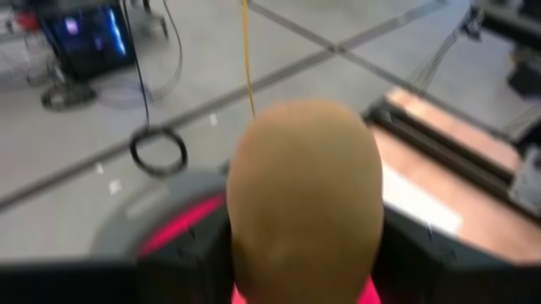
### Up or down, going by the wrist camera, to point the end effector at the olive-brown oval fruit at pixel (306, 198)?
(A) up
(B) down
(A)

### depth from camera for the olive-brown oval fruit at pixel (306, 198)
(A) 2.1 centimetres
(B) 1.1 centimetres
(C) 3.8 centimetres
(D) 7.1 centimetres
(D)

